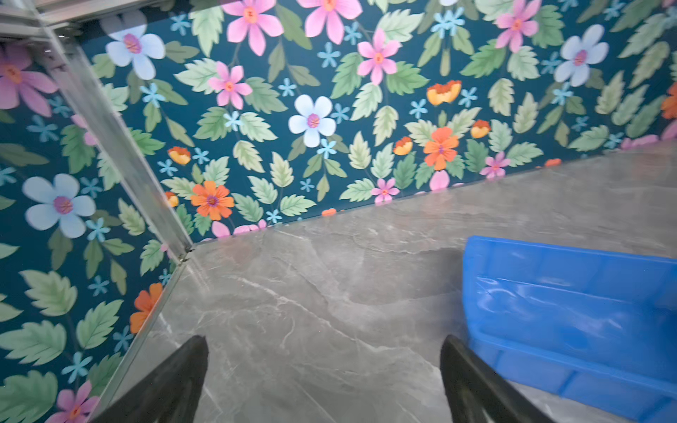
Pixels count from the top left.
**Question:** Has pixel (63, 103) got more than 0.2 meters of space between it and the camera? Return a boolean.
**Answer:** true

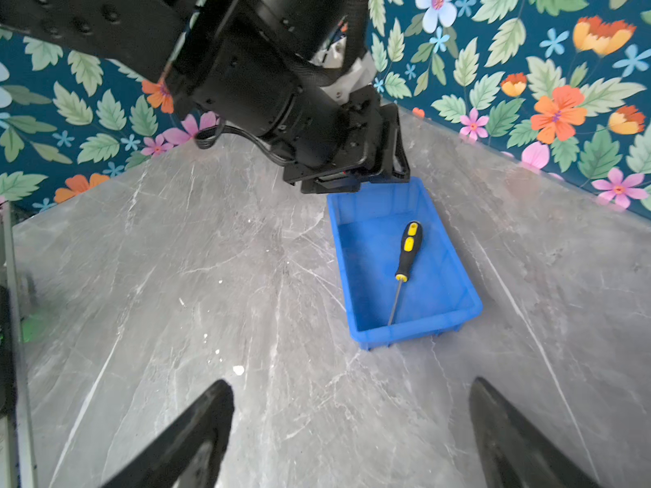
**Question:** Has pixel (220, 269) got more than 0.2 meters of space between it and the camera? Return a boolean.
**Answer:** true

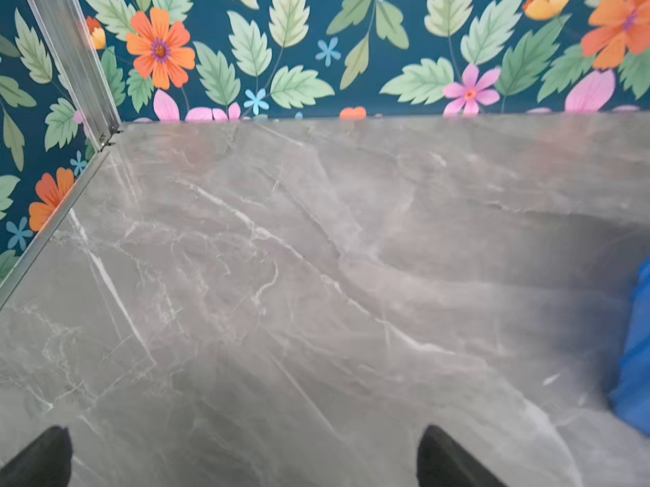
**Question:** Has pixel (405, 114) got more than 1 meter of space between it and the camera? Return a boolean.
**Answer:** false

